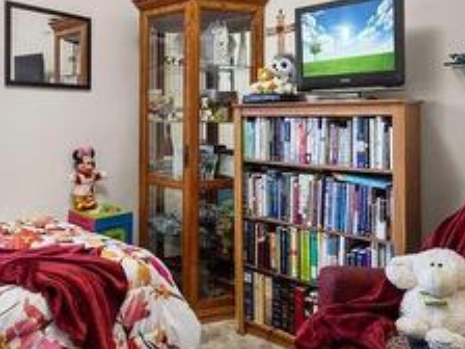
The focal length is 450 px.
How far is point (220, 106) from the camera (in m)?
2.719
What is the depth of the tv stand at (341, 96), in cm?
228.1
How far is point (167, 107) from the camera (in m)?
2.881
